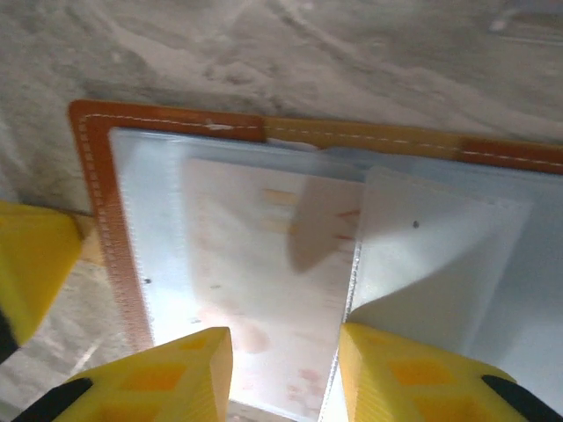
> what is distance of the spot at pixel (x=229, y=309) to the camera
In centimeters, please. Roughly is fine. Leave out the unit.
11
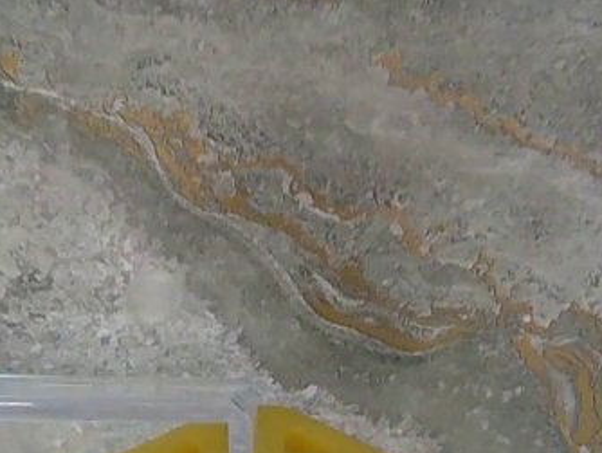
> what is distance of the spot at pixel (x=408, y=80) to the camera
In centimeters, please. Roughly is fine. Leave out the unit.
15
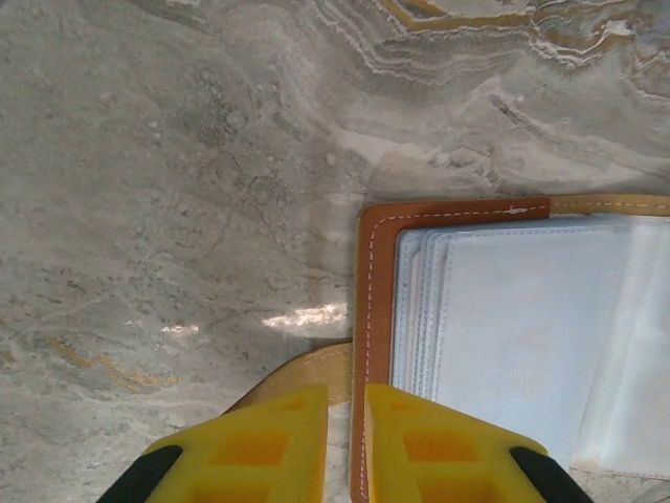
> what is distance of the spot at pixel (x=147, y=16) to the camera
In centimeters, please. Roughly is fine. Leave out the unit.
8
